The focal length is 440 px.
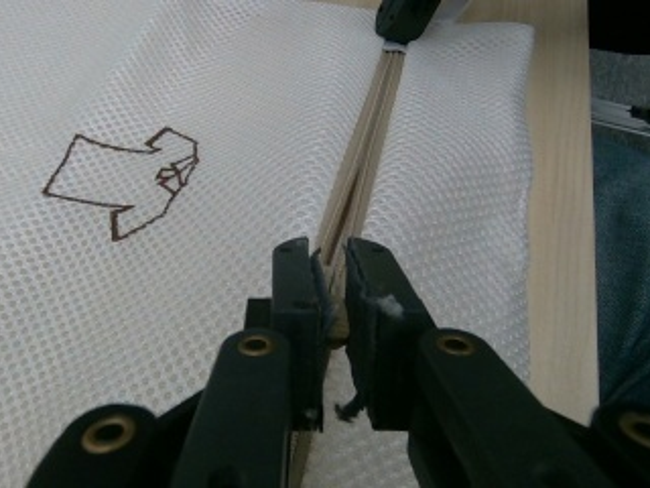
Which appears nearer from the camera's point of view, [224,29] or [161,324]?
[161,324]

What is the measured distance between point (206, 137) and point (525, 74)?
169mm

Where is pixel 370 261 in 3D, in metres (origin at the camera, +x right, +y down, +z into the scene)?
(0.010, 0.004, 0.097)

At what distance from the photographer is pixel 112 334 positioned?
153 millimetres

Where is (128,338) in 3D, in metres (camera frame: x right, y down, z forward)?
(-0.070, 0.034, 0.153)

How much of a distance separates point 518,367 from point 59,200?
193mm

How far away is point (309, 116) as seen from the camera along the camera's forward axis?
21.9 cm

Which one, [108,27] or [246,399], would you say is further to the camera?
[108,27]

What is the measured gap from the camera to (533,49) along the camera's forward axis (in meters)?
0.266

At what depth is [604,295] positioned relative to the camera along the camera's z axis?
0.261 metres

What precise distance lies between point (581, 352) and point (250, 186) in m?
0.147

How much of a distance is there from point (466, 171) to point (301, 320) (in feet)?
0.470

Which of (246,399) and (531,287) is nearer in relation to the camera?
(246,399)

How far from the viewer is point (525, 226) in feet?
0.645

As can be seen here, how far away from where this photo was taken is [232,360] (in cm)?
6.8

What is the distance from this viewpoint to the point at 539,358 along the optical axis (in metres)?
0.168

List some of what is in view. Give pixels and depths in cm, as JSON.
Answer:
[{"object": "zipper tape", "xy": [358, 173], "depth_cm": 19.7}]

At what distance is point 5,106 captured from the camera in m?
0.204
